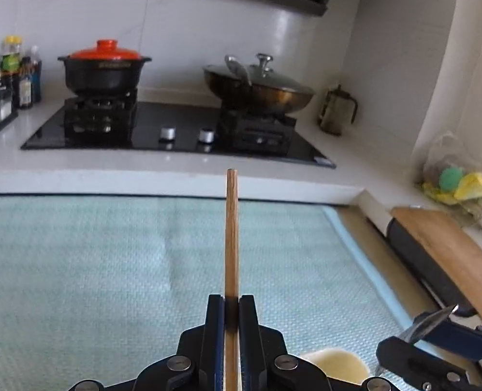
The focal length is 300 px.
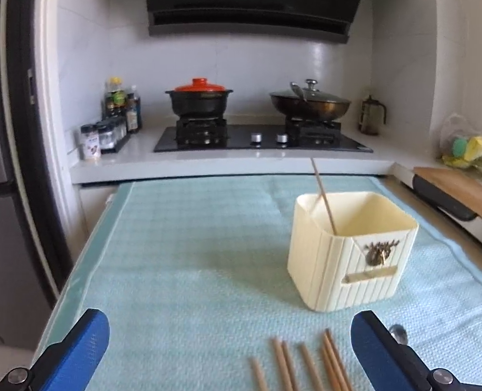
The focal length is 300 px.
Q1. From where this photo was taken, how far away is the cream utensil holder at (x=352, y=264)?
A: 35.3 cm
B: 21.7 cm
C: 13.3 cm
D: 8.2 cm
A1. A

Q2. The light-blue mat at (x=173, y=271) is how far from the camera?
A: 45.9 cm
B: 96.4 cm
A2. A

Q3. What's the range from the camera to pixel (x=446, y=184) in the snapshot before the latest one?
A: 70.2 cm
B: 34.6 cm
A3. A

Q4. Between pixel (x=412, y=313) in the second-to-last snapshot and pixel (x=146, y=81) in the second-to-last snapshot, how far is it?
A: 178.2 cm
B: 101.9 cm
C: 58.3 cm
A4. B

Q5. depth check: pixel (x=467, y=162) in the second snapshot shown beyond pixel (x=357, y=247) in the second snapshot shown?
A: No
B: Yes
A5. B

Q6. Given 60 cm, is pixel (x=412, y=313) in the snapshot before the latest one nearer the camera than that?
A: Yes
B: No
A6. A

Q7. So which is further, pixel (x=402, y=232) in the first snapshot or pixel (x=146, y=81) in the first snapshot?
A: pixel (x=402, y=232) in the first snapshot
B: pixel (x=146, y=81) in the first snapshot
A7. B

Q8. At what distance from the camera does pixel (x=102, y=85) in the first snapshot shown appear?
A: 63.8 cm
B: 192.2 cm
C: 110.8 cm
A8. A

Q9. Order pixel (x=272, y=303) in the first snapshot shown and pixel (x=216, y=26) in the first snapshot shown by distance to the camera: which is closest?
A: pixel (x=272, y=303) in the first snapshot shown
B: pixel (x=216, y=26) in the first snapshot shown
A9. A

